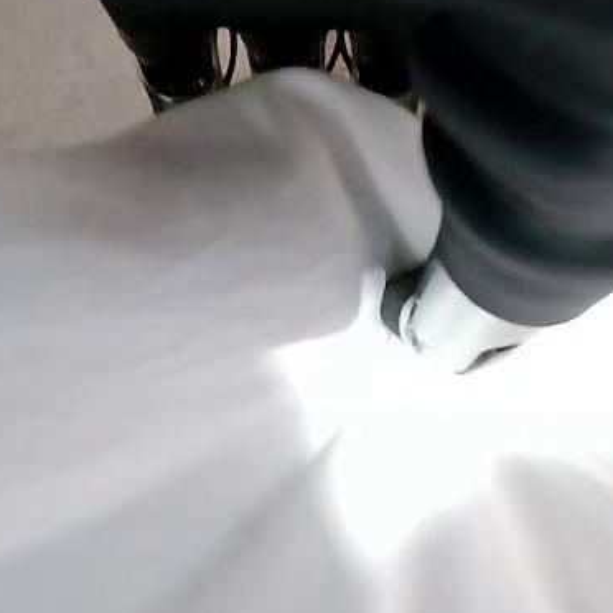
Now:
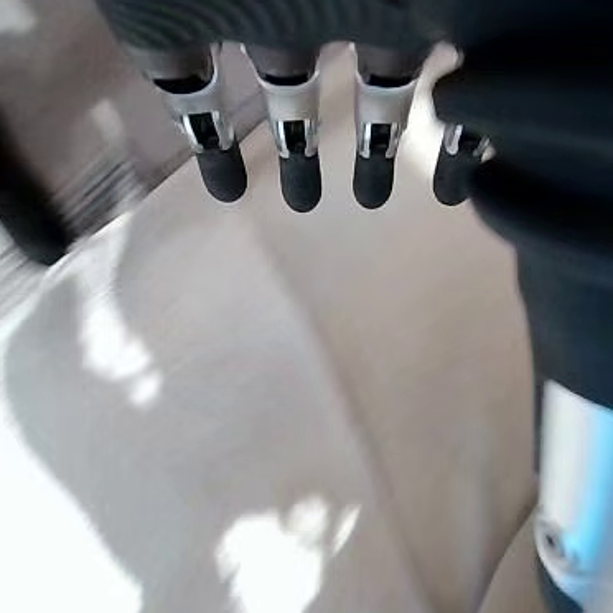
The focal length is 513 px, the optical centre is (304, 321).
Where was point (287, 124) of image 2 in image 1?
moved
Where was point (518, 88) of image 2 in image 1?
on the gripper
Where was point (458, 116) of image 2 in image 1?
on the gripper
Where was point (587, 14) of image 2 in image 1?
on the gripper
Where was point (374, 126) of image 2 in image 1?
moved
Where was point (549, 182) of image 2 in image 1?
on the gripper
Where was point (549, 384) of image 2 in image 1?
on the gripper
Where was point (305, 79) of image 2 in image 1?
moved
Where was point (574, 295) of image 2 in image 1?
on the gripper
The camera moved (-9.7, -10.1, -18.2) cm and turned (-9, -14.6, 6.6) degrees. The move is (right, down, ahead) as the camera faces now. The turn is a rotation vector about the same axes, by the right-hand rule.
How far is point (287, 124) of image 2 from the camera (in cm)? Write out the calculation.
Match in image 1: it moved, so can't triangulate
Depth by eye ≈ 16.9 cm
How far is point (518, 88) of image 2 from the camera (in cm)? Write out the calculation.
Match in image 1: it moves with the camera, so can't triangulate
Depth by eye ≈ 5.6 cm
